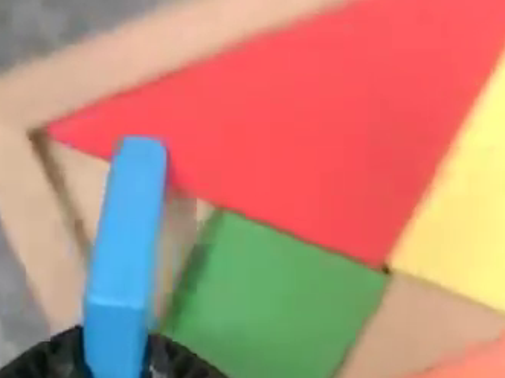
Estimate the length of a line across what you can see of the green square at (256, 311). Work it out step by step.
Physical size ≈ 3.7 cm
Edge pixels: (182, 279), (347, 351)
Apparent size = √((347 − 182)² + (351 − 279)²) = 180 px
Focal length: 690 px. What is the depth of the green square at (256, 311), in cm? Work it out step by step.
Depth = focal length × physical size / apparent size = 690 × 3.7 / 180 = 14.2 cm
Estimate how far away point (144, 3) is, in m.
0.12
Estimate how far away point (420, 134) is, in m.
0.13
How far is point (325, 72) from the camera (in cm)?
12.3
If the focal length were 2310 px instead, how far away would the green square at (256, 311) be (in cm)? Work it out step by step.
Depth = focal length × physical size / apparent size = 2310 × 3.7 / 180 = 47.5 cm
